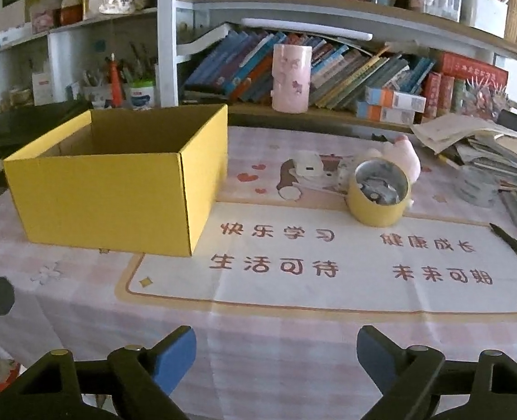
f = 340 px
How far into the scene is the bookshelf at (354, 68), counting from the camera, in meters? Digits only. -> 0.778
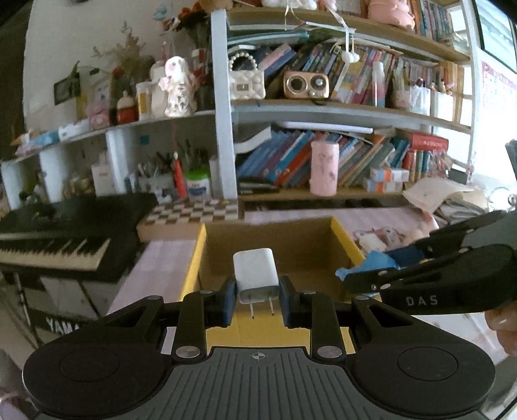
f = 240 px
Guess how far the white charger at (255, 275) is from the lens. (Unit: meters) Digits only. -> 0.144
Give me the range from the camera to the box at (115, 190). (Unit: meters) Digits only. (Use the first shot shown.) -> 0.324
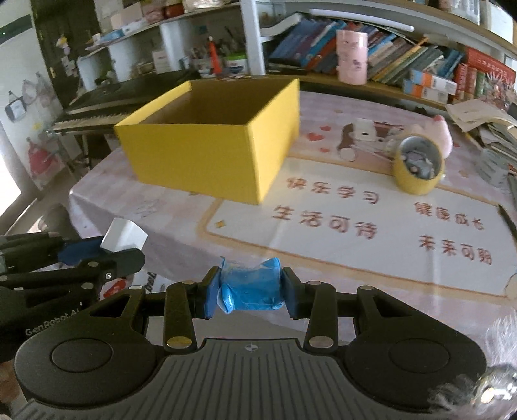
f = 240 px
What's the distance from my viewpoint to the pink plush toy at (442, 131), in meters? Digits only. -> 0.308
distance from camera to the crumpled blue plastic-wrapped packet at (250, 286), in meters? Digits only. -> 0.126
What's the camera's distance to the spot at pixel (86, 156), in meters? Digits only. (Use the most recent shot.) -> 1.215
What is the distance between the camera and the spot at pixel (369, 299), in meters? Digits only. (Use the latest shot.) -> 0.076
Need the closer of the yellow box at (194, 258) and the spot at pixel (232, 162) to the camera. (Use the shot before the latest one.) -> yellow box at (194, 258)
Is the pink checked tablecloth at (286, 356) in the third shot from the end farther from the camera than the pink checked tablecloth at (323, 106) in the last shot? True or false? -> False
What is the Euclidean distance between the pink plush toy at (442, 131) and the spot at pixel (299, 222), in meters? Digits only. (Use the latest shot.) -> 0.321
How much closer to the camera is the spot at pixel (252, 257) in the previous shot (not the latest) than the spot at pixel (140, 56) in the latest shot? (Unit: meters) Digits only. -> 0.869
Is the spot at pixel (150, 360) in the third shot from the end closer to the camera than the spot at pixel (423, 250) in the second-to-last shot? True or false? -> True
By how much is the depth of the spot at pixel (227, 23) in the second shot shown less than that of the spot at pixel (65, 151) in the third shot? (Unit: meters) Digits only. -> 0.457
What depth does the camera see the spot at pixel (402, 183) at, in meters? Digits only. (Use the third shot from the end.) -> 0.428
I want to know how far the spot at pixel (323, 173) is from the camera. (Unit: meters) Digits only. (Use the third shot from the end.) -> 0.556
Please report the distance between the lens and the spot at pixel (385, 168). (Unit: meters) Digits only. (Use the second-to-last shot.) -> 0.753
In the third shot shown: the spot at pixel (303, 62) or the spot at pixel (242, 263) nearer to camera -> spot at pixel (242, 263)
